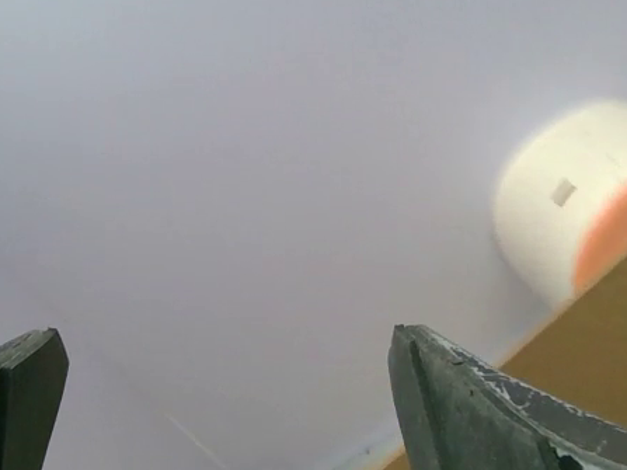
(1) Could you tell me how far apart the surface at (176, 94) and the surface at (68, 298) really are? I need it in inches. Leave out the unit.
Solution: 9.9
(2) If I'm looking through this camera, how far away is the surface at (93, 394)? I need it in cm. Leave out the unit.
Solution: 60.2
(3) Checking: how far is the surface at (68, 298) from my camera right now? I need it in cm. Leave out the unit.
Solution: 63.5
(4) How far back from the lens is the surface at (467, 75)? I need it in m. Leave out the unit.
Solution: 0.624
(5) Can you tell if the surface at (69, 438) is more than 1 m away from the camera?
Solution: No
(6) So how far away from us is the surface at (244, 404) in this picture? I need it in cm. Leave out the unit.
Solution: 73.8
